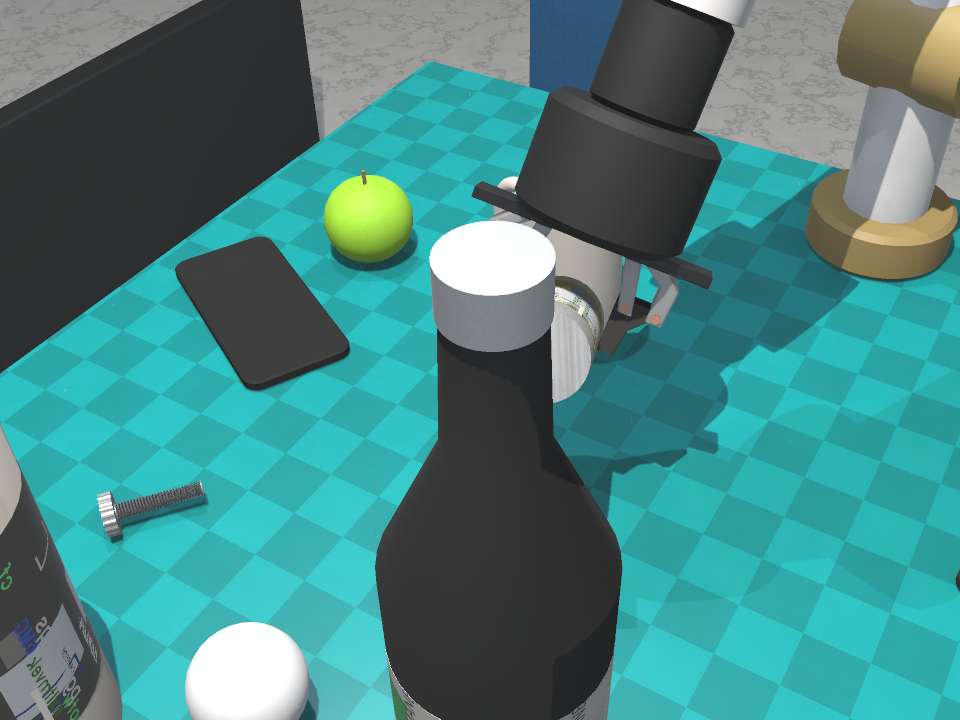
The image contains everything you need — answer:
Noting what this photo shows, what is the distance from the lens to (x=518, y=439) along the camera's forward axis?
0.908ft

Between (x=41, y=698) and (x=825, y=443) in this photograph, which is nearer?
(x=41, y=698)

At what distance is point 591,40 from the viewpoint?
215.9 cm

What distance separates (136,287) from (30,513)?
363mm

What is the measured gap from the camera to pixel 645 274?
744 mm

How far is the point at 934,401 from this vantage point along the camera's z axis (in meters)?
0.64

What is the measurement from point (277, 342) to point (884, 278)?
1.334ft

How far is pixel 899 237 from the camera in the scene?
27.97 inches

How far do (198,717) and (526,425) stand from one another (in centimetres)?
26.6

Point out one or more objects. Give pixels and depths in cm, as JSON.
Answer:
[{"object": "bottle", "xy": [497, 512], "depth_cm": 28.9}, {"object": "bolt", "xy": [141, 505], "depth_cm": 57.9}]

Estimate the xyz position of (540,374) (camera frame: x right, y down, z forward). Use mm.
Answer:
(15, 4, 269)

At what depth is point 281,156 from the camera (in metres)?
2.26

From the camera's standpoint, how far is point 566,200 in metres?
0.47

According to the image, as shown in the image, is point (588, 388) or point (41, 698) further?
point (588, 388)

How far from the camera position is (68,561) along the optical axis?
0.57 m

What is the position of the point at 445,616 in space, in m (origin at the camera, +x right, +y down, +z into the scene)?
(-0.010, 0.072, 0.303)

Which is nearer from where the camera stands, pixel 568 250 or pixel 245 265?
pixel 568 250

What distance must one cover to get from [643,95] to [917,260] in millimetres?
344
